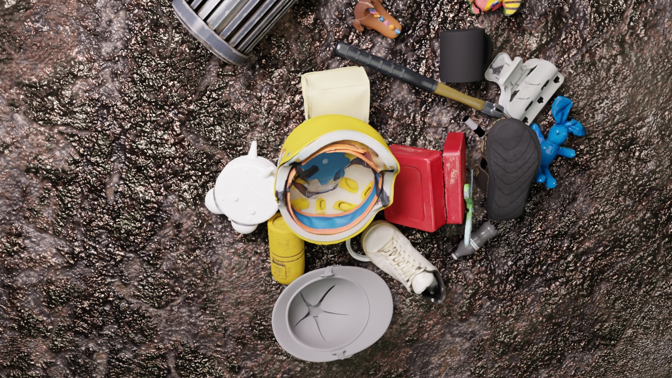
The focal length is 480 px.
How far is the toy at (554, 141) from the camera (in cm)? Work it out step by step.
Edge pixels: (560, 95), (549, 188)
Real span across the view ≈ 18.8 cm
Span in the image = √((560 - 549)² + (188 - 95)²) = 94 px
Depth = focal length · real span / span in the image = 480 · 18.8 / 94 = 96.0 cm
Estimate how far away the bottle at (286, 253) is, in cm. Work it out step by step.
Edge pixels: (280, 213), (285, 285)
Real span across the view ≈ 14.4 cm
Span in the image = √((285 - 280)² + (285 - 213)²) = 72 px
Depth = focal length · real span / span in the image = 480 · 14.4 / 72 = 96.0 cm
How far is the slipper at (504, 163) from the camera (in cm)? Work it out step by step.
Edge pixels: (518, 119), (493, 219)
Real span across the view ≈ 20.5 cm
Span in the image = √((518 - 493)² + (219 - 119)²) = 103 px
Depth = focal length · real span / span in the image = 480 · 20.5 / 103 = 95.5 cm
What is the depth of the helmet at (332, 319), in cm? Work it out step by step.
Edge pixels: (272, 311), (393, 311)
Real span across the view ≈ 25.4 cm
Span in the image = 393 - 272 = 121 px
Depth = focal length · real span / span in the image = 480 · 25.4 / 121 = 100.8 cm
